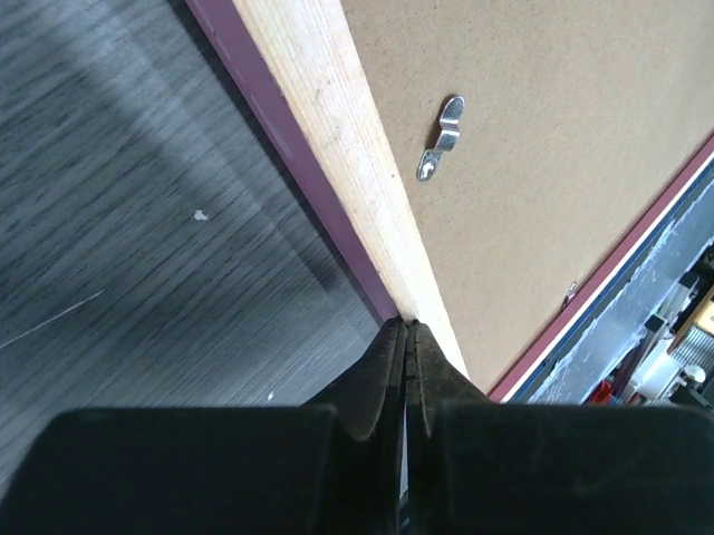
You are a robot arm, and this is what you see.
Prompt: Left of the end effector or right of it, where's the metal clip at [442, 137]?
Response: right

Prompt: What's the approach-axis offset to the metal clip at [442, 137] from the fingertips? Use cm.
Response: 2.8 centimeters

